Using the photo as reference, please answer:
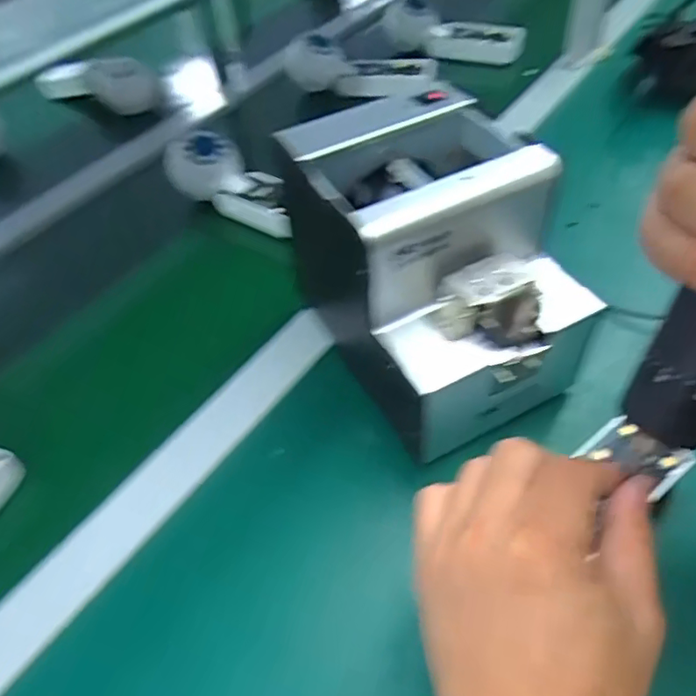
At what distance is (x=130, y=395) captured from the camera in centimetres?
68.6

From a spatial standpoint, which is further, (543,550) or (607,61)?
(607,61)

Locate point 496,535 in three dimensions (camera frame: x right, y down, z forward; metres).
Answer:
(0.052, 0.065, 0.205)

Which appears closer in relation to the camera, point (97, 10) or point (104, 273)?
point (104, 273)

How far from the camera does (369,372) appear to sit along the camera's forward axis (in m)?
0.408

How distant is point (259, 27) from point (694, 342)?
3.549ft

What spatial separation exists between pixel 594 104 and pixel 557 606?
1.943 ft

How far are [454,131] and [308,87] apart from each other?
15.49 inches

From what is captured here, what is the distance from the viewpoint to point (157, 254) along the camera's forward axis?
617mm

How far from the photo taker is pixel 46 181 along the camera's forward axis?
744 mm

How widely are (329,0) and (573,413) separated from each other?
0.920 meters

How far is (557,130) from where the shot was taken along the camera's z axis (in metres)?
0.582

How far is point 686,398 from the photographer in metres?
0.210

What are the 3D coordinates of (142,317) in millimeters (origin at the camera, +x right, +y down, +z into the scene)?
(-228, -34, 653)

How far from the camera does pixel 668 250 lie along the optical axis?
0.197 metres

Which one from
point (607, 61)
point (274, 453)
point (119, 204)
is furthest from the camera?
point (607, 61)

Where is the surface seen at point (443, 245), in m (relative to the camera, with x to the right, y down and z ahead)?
(0.052, -0.056, 0.321)

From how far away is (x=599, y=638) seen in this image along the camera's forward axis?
0.188 m

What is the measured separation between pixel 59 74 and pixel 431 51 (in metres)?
0.475

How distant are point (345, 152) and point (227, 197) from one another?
0.758 ft

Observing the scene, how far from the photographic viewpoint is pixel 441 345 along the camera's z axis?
33.1 centimetres

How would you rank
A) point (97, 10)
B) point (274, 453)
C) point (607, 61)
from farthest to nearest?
point (97, 10)
point (607, 61)
point (274, 453)
